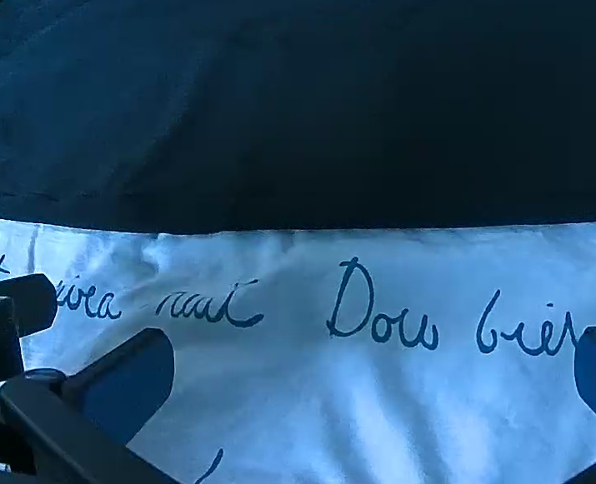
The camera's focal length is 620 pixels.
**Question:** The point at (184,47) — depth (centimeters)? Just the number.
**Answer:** 30.1

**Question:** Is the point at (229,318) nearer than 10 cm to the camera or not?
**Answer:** No.

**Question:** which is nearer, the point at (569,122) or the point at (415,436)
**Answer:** point at (415,436)

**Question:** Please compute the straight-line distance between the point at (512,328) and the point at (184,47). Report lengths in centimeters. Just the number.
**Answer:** 21.9

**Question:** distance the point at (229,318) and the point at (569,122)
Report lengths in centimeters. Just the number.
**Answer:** 13.2

